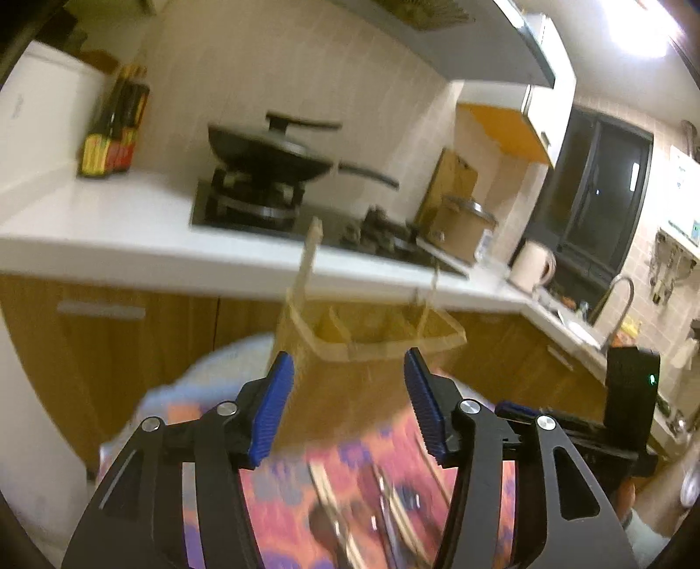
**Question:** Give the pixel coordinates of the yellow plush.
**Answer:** This photo doesn't show any yellow plush.

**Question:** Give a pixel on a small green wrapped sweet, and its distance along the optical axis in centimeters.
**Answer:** There isn't a small green wrapped sweet in this view.

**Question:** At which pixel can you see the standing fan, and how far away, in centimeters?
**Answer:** I don't see the standing fan anywhere in the frame.

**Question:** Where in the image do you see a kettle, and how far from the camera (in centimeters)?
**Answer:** (532,267), 104cm

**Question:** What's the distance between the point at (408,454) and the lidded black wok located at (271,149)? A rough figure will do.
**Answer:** 52cm.

